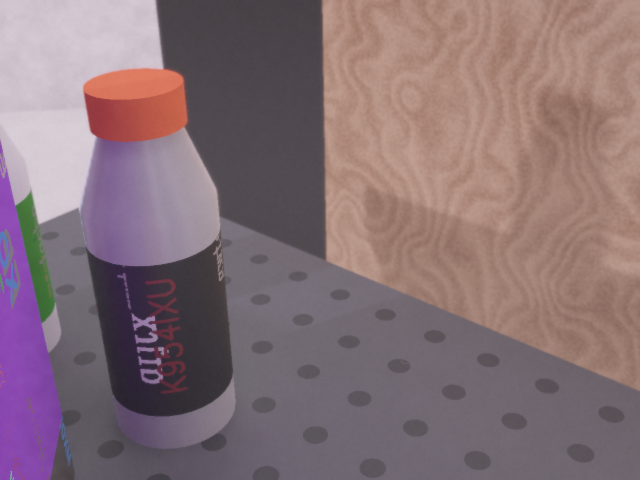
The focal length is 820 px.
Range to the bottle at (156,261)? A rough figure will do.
About 253 mm

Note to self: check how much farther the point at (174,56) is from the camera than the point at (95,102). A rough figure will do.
About 1302 mm

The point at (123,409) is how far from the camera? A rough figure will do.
About 289 mm

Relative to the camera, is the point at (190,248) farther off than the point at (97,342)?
Nope

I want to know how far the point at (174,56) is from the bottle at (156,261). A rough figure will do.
About 1353 mm

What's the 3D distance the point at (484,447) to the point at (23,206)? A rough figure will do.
About 193 mm

